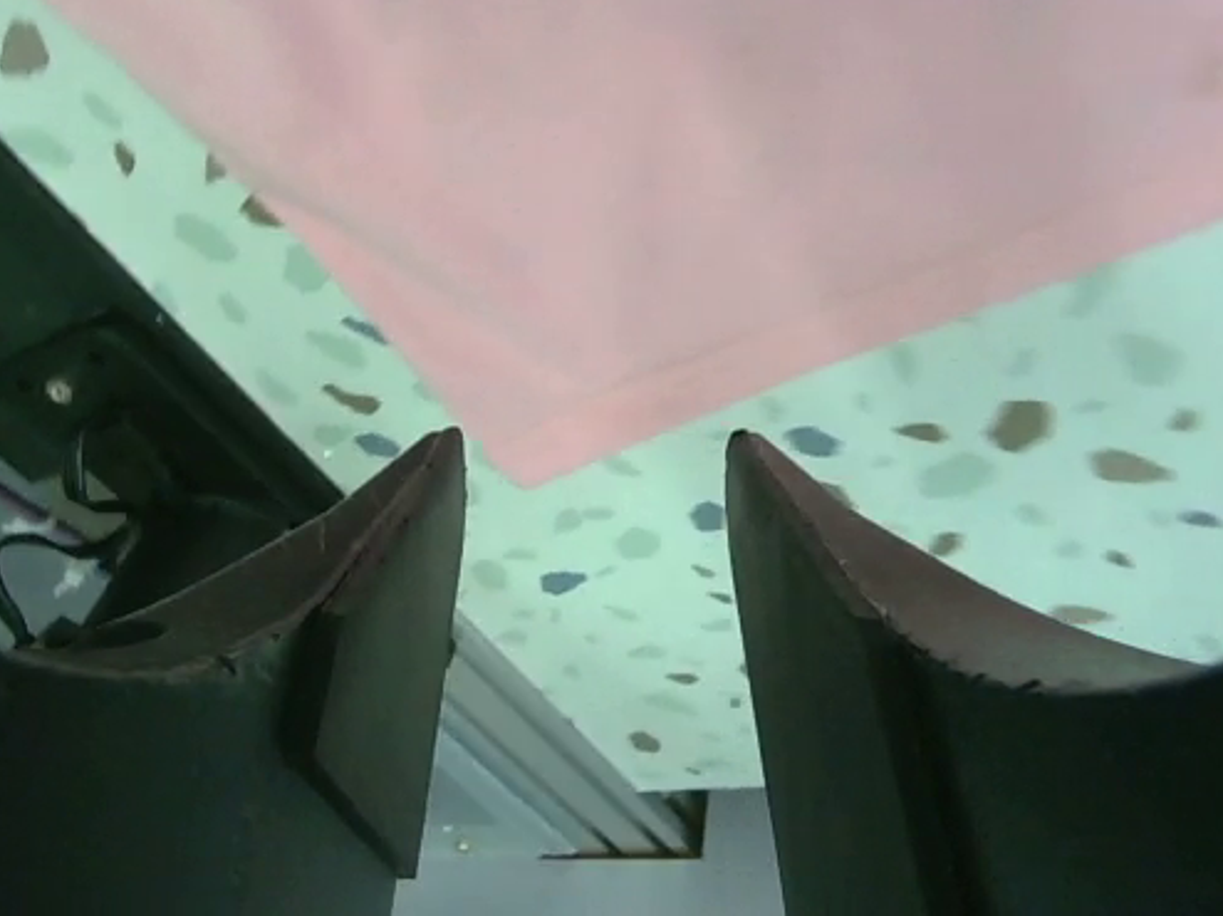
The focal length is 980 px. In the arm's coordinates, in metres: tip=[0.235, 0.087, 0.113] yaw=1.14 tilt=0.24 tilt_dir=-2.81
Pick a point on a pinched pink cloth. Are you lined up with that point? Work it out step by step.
Pinched pink cloth: pixel (672, 63)
Going straight down, the gripper lands at: (671, 122)
Gap right in the image: about 0.000 m
Gap up in the image: about 0.015 m
Image right, in the arm's axes = (cos(yaw), sin(yaw)) = (cos(1.14), sin(1.14)) = (0.418, 0.909)
Image up, in the arm's axes = (-sin(yaw), cos(yaw)) = (-0.909, 0.418)
Move = gap right * image right + gap up * image up = 0.000 * (0.418, 0.909) + 0.015 * (-0.909, 0.418) = (-0.014, 0.006) m
Goal = tip + move = (0.235, 0.087) + (-0.014, 0.006) = (0.221, 0.093) m
Distance to move = sqrt((-0.014)^2 + 0.006^2) = 0.015 m
Lined up (within 0.02 m)? 0.015 < 0.02, so yes
